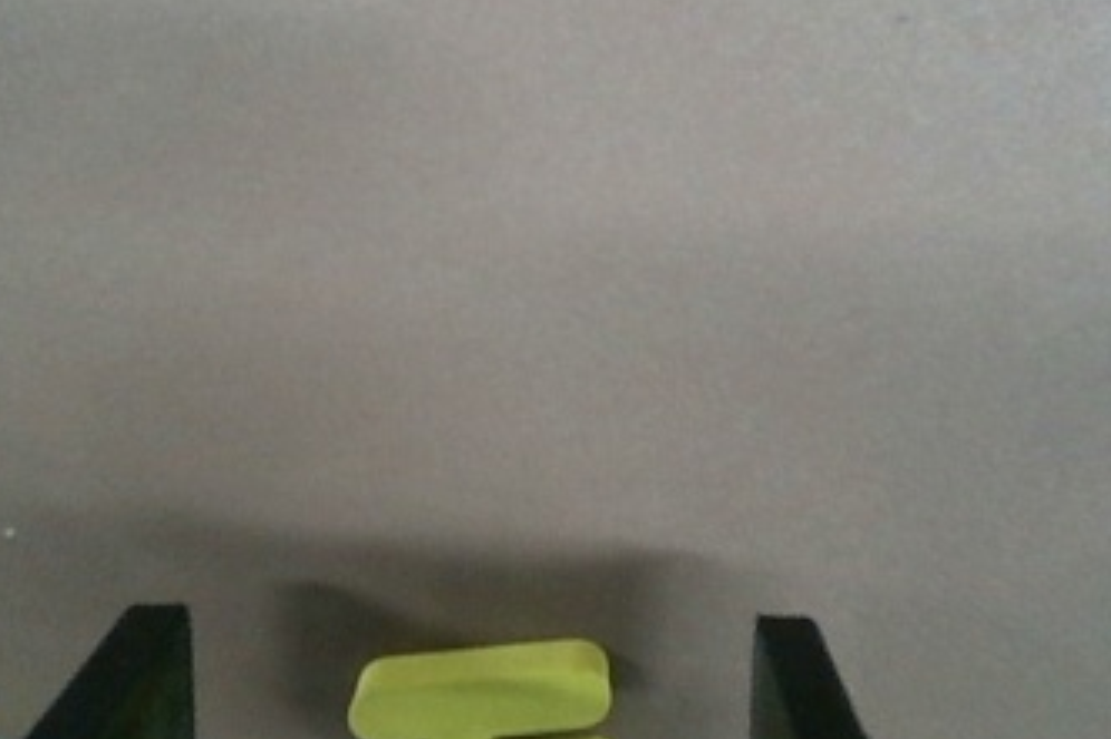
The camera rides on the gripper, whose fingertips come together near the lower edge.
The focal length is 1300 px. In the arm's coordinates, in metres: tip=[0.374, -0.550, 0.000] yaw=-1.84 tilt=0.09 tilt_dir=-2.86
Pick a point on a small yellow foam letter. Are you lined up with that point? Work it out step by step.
Small yellow foam letter: pixel (493, 733)
Where the gripper would land: (471, 704)
Gap right in the image ≈ 0.002 m
Gap up in the image ≈ -0.004 m
Image right, in the arm's axes = (cos(yaw), sin(yaw)) = (cos(-1.84), sin(-1.84)) = (-0.266, -0.964)
Image up, in the arm's axes = (-sin(yaw), cos(yaw)) = (0.964, -0.266)
Move = gap right × image right + gap up × image up = 0.002 × (-0.266, -0.964) + (-0.004) × (0.964, -0.266) = (-0.004, -0.001) m
New position = tip + move = (0.374, -0.550) + (-0.004, -0.001) = (0.370, -0.551) m
Distance to move = √((-0.004)² + (-0.001)²) = 0.004 m
Lined up (within 0.02 m)? 0.004 < 0.02, so yes
